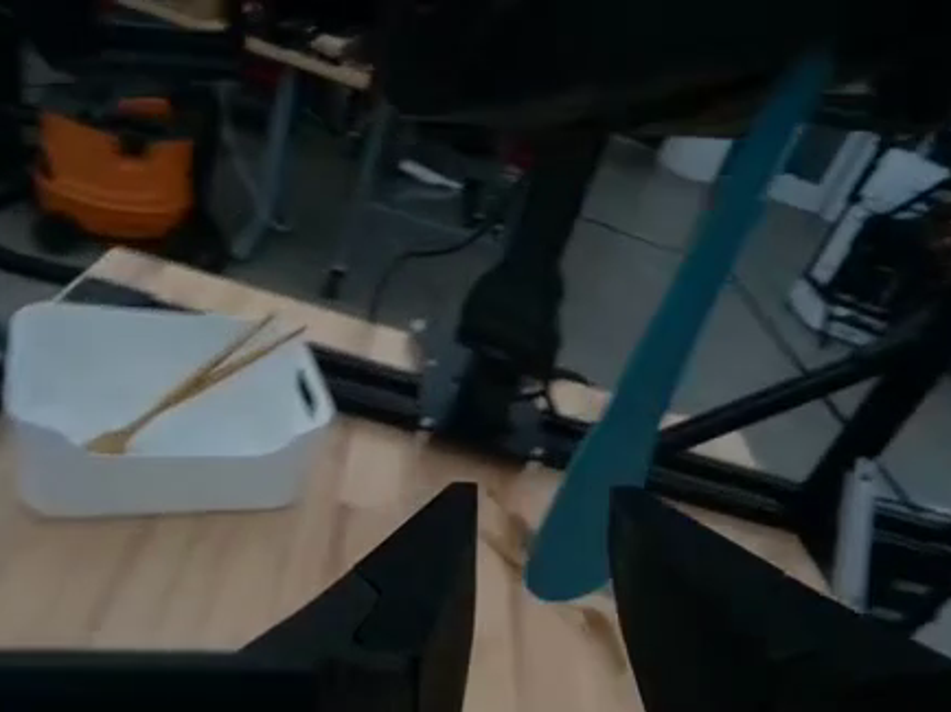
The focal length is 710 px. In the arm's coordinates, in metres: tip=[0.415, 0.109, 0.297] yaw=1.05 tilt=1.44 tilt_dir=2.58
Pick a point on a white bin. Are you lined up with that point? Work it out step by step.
White bin: pixel (220, 456)
Going straight down, the gripper lands at: (556, 524)
Error right in the picture: about -0.125 m
Error up in the picture: about 0.302 m
Picture right, in the arm's axes = (cos(yaw), sin(yaw)) = (cos(1.05), sin(1.05)) = (0.498, 0.867)
Picture up, in the arm's axes = (-sin(yaw), cos(yaw)) = (-0.867, 0.498)
Move = error right * picture right + error up * picture up = -0.125 * (0.498, 0.867) + 0.302 * (-0.867, 0.498) = (-0.324, 0.042) m
Target = tip + move = (0.415, 0.109) + (-0.324, 0.042) = (0.091, 0.151) m
Length of the move = sqrt((-0.324)^2 + 0.042^2) = 0.327 m
Lined up (within 0.02 m)? 0.327 >= 0.02, so no
